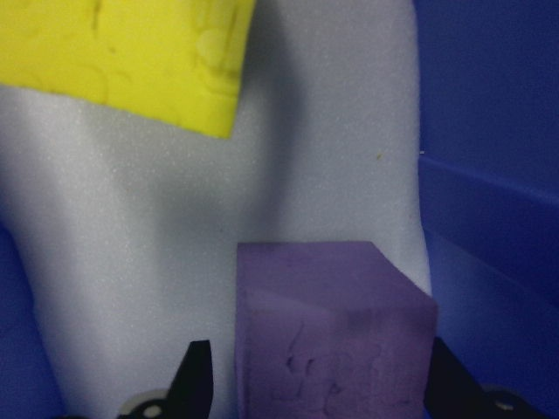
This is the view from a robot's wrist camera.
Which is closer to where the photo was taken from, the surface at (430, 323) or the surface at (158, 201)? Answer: The surface at (430, 323).
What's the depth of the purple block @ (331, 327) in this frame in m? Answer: 0.119 m.
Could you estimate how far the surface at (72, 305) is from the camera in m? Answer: 0.168 m.
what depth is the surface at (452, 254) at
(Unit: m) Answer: 0.165 m.
